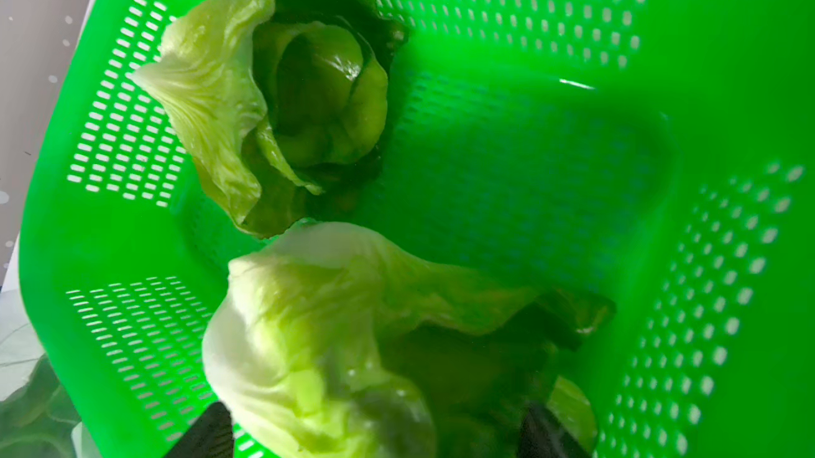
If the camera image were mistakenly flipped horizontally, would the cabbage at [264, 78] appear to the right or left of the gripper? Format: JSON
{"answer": "right"}
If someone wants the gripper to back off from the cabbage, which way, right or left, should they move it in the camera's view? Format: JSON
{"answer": "right"}
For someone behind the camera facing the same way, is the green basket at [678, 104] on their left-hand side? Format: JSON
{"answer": "no"}
